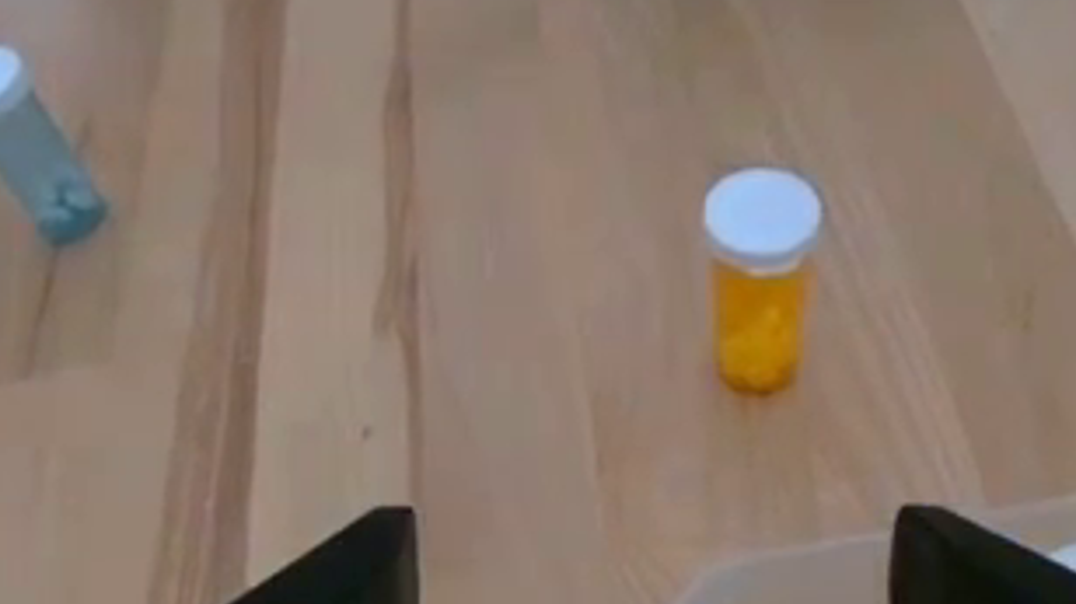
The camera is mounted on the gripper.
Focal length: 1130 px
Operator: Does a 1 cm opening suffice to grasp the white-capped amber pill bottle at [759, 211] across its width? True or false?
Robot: false
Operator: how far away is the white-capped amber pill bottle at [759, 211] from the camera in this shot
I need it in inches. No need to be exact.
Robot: 10 in
